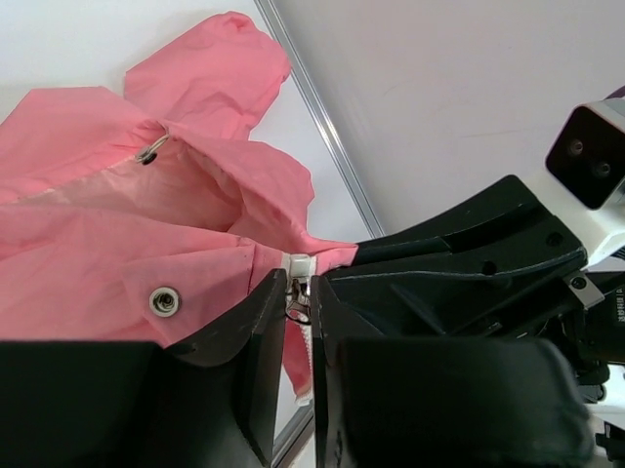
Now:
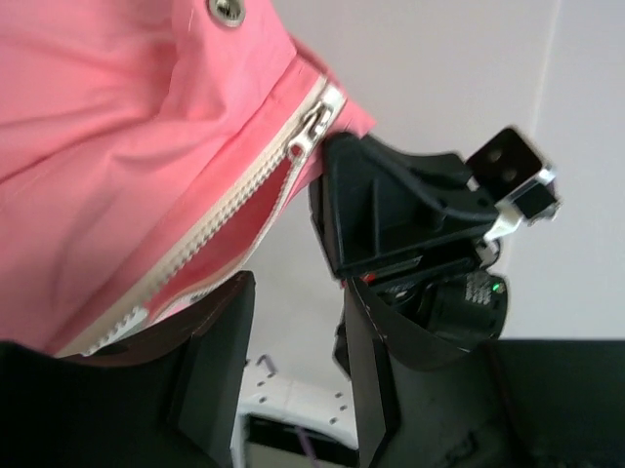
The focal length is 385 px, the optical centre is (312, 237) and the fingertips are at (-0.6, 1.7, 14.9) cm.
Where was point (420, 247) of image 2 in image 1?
[493, 311]
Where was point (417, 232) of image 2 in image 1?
[484, 295]
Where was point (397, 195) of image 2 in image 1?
[427, 282]
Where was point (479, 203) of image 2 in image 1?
[550, 241]
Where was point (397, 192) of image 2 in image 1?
[425, 281]
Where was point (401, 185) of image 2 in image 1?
[422, 277]
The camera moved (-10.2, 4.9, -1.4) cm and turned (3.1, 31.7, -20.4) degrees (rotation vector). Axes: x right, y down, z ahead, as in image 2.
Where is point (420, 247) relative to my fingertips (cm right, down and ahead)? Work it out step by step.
Same point in image 1: (493, 311)
Lens distortion: small
Without the rotation = (493, 311) rotated by (-3.1, -31.7, 20.4) degrees = (235, 345)
Disparity in x = 235 - 420 = -185 px
Pixels from centre = 235 - 312 = -77 px
Depth = (focal length · move right - pixels from centre · move ahead) / disparity = (385 · (-10.2) - (-77) · (-1.4)) / (-185) = (-3927 - 107.8) / (-185) = -4034.8 / (-185) = 21.8 cm
Right of the camera = (x - centre x) · depth / focal length = (420 - 312) · 21.8 / 385 = 6.1 cm
Down from the camera = (y - centre y) · depth / focal length = (247 - 237) · 21.8 / 385 = 0.6 cm
Offset = (right, down, depth) - fingertips = (6.1, 0.6, 21.8) - (-0.6, 1.7, 14.9) = (6.7, -1.1, 6.9) cm
Would closing now pinch that exact spot? no
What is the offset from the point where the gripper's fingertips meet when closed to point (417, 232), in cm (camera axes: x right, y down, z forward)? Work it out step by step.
Same point in image 1: (484, 295)
Lens distortion: small
Without the rotation = (484, 295) rotated by (-3.1, -31.7, 20.4) degrees = (233, 329)
Disparity in x = 233 - 417 = -184 px
Pixels from centre = 233 - 312 = -79 px
Depth = (focal length · move right - pixels from centre · move ahead) / disparity = (385 · (-10.2) - (-79) · (-1.4)) / (-184) = (-3927 - 110.6) / (-184) = -4037.6 / (-184) = 21.9 cm
Right of the camera = (x - centre x) · depth / focal length = (417 - 312) · 21.9 / 385 = 6.0 cm
Down from the camera = (y - centre y) · depth / focal length = (232 - 237) · 21.9 / 385 = -0.3 cm
Offset = (right, down, depth) - fingertips = (6.0, -0.3, 21.9) - (-0.6, 1.7, 14.9) = (6.6, -2.0, 7.0) cm
Would closing now pinch that exact spot? no
